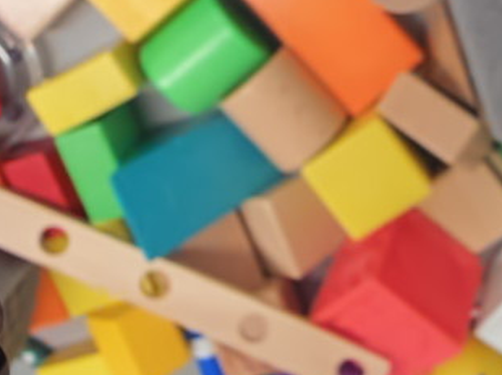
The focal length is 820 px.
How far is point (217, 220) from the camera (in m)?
0.405
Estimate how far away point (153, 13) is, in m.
0.365
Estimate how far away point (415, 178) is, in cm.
37.4
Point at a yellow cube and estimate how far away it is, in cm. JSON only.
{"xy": [366, 178], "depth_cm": 37.5}
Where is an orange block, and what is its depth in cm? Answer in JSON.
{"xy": [310, 0], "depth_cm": 37.3}
